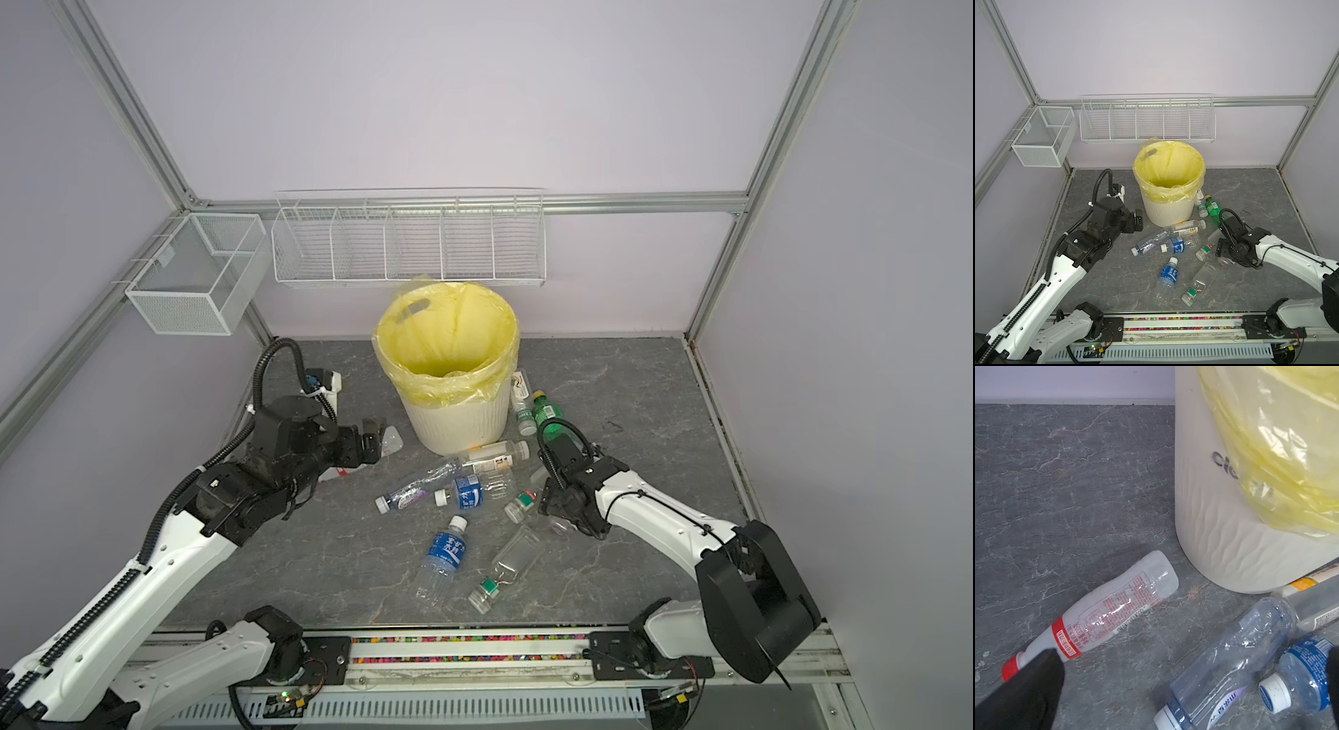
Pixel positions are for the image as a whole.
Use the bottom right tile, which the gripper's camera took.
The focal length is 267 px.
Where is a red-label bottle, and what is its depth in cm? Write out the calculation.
Location: (1117, 604)
Edges: (1074, 604), (1102, 643)
Size in the image = √((1102 − 1074)² + (643 − 604)²) = 48 px
Actual size ≈ 5.3 cm
Distance from the camera = focal length × actual size ÷ size in the image = 267 × 5.3 ÷ 48 = 29.5 cm
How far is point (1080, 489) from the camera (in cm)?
43.0
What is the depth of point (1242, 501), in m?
0.196
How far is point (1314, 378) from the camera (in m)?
0.113
